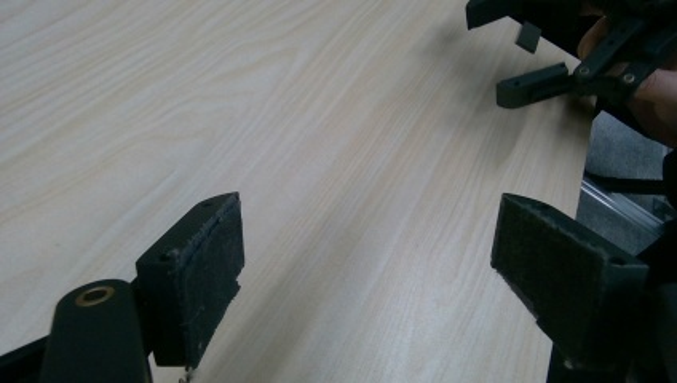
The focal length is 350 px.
Question: At what distance from the camera does pixel <181, 107> appear?
Answer: 0.208 metres

Question: Estimate the distance that separates pixel <26, 238> and pixel <181, 107>.
Answer: 0.100 metres

Question: How far does pixel <644, 166> lie from the point of view of this shot?
Answer: 1.564 metres

Question: Along the viewing direction, how far away is pixel <26, 238>?
Answer: 0.153 metres

Question: Need to know the nearer one: pixel <48, 106> or pixel <620, 321>.
Answer: Pixel <620, 321>

Question: Please report the distance between the lens and pixel <211, 128>.
Answer: 0.207 metres

Question: Please tell me the depth of pixel <101, 125> as seen from the camera.
Answer: 0.189 metres

Question: Please determine how far apart pixel <620, 321> and pixel <101, 125> are.
Answer: 0.229 metres

